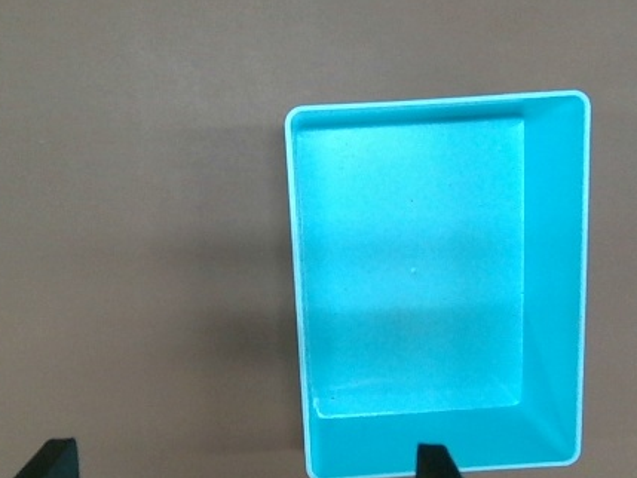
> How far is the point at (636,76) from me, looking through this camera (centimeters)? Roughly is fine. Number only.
56
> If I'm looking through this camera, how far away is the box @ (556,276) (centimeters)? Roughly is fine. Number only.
52
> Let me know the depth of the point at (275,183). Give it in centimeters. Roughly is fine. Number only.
55
